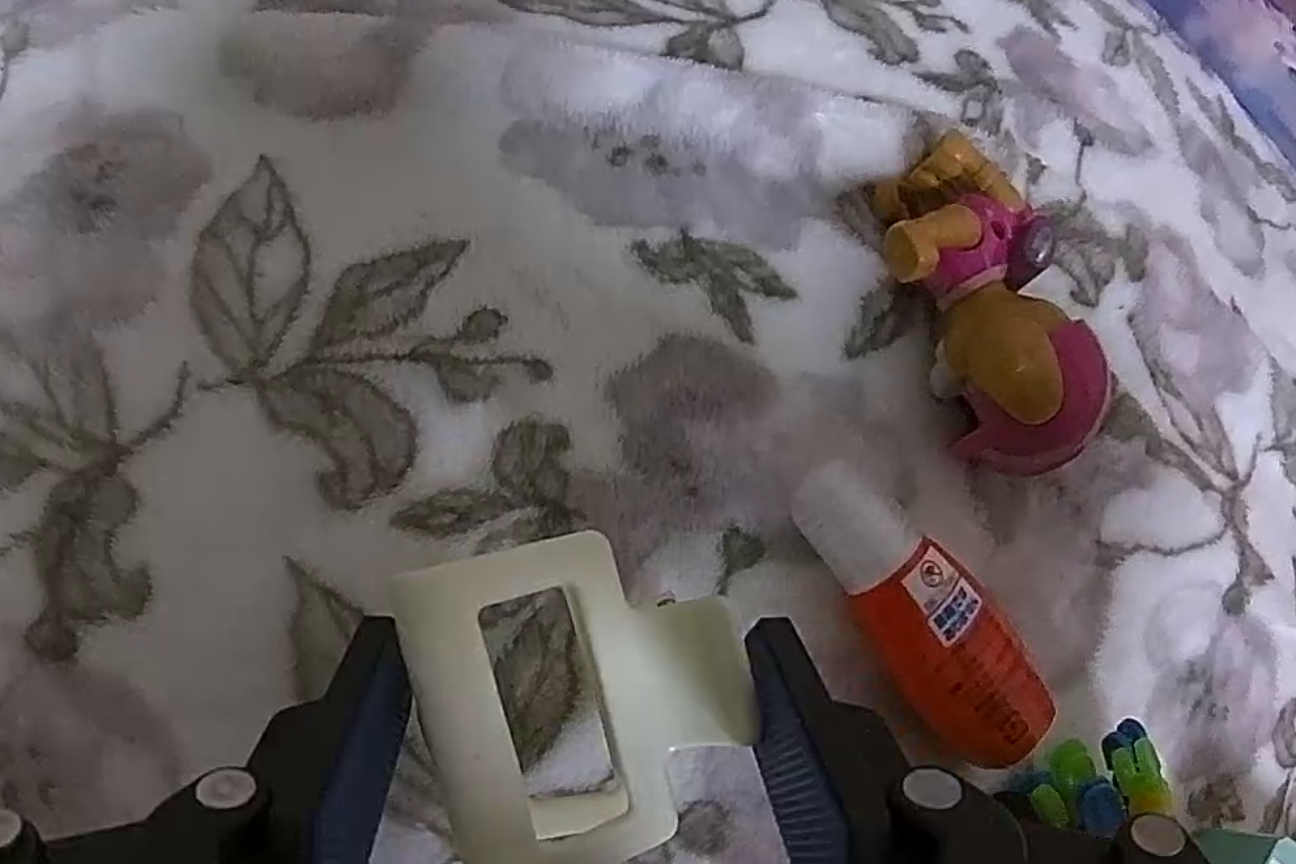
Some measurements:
Q: Camera-wise, the cream plastic clip or the floral blanket @ <285, 109>, which is closer?
A: cream plastic clip
Q: open gripper how much for the white cap in millimetres?
A: 17
